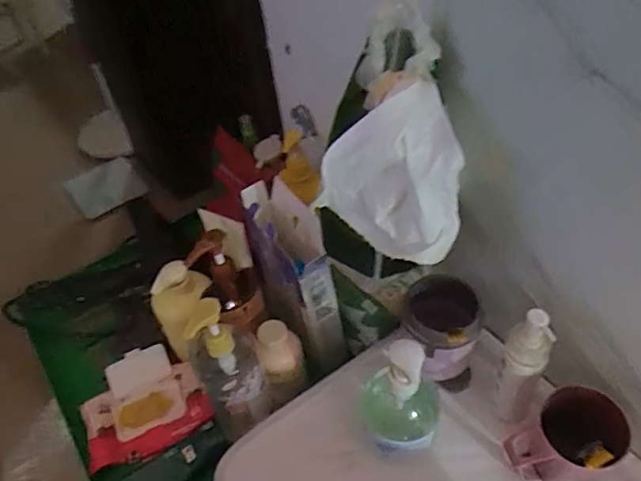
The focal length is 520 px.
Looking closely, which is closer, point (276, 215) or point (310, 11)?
point (310, 11)

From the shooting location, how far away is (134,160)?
197.6 cm

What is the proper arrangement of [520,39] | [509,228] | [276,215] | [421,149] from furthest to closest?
[276,215] > [509,228] > [520,39] > [421,149]

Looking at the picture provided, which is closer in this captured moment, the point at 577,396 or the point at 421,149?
the point at 421,149

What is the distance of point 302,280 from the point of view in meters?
0.624

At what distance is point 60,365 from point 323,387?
47.8 cm

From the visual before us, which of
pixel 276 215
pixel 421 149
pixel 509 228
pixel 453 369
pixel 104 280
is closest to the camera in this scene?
pixel 421 149

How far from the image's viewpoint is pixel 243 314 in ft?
2.222

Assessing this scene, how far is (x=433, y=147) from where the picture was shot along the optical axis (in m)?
0.404

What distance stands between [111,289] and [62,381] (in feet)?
0.544

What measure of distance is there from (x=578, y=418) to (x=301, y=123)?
0.526 meters

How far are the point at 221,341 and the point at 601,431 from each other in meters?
0.382

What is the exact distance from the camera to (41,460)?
96.1 centimetres

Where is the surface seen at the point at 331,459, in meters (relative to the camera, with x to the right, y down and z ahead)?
(0.012, 0.247, 0.592)

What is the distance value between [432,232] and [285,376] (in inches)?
13.36

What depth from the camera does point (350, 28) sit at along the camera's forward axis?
0.697 meters

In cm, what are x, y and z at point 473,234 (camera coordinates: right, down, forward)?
(17.0, -0.7, 58.1)

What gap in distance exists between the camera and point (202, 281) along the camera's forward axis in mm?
716

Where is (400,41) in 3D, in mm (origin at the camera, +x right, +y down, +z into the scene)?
(71, -175, 460)

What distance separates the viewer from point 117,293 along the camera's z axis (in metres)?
0.889

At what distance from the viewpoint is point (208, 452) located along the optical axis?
0.674 metres

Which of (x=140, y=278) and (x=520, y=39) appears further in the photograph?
(x=140, y=278)

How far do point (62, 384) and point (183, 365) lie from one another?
242mm
